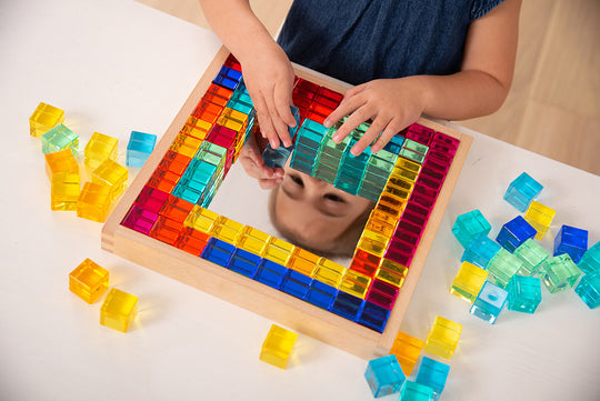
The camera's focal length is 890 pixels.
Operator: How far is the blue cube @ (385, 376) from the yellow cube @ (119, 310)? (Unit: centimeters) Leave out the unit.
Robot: 23.5
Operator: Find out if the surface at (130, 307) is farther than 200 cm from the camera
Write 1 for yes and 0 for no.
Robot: 0
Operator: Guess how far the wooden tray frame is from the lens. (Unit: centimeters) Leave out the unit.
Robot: 77.2
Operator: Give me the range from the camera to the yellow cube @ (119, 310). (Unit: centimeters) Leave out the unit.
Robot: 76.6
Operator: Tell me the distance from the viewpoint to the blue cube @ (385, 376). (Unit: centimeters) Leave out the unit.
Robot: 77.2
